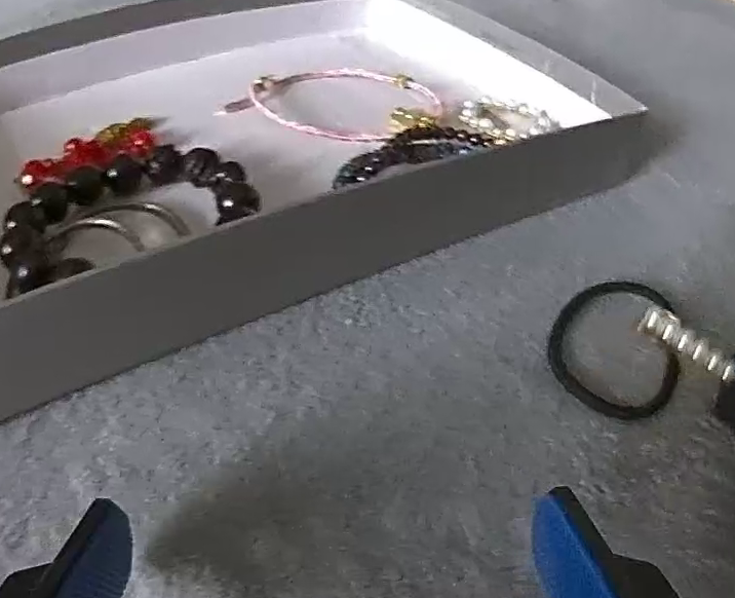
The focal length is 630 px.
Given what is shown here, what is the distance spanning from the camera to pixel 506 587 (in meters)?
0.12

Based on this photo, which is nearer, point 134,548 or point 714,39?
point 134,548

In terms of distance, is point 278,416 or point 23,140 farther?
point 23,140

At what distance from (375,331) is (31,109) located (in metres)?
0.20

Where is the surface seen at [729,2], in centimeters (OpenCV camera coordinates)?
(47.4, -39.3, 66.4)

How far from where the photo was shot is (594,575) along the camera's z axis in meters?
0.09

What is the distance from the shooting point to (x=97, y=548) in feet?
0.30

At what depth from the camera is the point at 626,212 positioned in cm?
24.2

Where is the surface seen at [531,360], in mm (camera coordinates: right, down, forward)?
(46, 17, 173)

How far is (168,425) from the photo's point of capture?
144 millimetres

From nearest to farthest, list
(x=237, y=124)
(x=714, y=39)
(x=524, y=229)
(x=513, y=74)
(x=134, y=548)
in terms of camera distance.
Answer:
(x=134, y=548) < (x=524, y=229) < (x=237, y=124) < (x=513, y=74) < (x=714, y=39)

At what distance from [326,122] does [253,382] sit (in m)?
0.14

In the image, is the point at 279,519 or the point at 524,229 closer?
the point at 279,519

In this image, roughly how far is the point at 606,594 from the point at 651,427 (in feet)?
0.29

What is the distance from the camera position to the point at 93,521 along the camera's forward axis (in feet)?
0.32

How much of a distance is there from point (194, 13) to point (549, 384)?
25.0cm

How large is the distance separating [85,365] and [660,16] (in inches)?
23.67

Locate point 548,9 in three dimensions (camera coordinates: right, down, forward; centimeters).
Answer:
(15.3, -24.3, 47.6)

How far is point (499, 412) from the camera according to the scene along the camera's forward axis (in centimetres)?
15.8

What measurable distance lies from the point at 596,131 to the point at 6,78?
25.6 centimetres

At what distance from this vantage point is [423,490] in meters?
0.14

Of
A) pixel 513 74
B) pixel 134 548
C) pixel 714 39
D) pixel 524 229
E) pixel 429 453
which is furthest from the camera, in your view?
pixel 714 39

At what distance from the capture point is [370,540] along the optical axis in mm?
128
